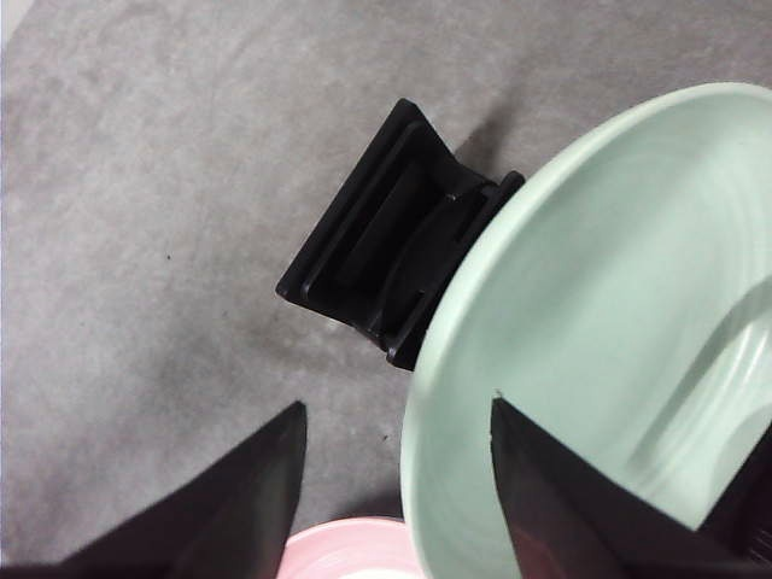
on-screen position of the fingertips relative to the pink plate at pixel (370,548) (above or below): Above.
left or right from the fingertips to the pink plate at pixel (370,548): Left.
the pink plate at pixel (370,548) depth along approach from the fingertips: 0.121 meters.
